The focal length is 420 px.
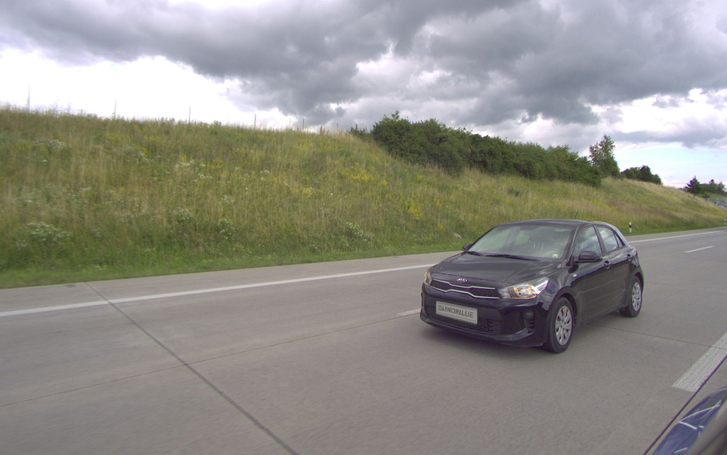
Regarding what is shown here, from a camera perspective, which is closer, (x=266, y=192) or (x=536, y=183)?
(x=266, y=192)

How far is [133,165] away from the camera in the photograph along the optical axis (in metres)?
18.7

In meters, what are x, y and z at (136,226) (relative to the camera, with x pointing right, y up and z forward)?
(-7.79, 0.03, 14.26)

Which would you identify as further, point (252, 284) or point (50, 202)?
point (50, 202)

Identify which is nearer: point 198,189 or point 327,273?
point 327,273

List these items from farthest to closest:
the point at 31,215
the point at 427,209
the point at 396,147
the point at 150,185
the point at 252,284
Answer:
1. the point at 396,147
2. the point at 427,209
3. the point at 150,185
4. the point at 31,215
5. the point at 252,284

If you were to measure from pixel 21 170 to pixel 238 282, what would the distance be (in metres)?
12.0

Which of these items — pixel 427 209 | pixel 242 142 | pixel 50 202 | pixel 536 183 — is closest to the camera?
pixel 50 202

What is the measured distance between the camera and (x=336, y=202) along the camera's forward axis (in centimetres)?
2325

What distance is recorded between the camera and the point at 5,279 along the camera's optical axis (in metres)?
8.83

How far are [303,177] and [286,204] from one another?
15.8 feet

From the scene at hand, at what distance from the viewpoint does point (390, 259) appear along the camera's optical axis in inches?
564

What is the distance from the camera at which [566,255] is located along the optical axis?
5.18m

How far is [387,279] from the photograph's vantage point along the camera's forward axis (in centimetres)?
987

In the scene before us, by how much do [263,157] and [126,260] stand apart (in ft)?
45.3

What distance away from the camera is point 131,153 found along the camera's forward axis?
19.6 m

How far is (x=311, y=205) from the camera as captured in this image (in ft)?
69.3

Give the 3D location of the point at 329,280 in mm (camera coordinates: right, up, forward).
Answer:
(-784, -1158, 9601)

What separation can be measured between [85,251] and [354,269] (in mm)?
8168

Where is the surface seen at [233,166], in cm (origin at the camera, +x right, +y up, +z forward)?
(-725, 329, 2320)

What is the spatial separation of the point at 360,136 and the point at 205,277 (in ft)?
104

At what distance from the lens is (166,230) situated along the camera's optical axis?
14.9 m

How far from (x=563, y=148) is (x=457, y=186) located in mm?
42638
